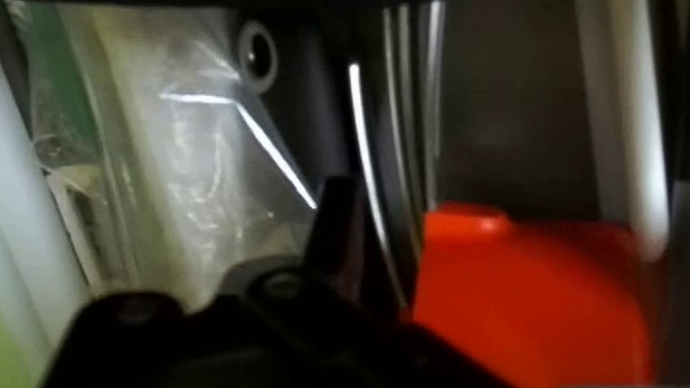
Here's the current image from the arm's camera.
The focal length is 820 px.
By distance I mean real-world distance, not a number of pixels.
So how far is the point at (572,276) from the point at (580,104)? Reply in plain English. About 5.0 cm, straight-line.
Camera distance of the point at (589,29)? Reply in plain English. Close to 18.1 cm.
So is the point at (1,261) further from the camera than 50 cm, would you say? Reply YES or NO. NO
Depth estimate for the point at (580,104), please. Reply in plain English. The point at (580,104) sits about 19.7 cm away.
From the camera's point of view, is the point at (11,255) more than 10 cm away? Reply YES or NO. YES
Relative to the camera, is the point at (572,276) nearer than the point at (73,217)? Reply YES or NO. YES
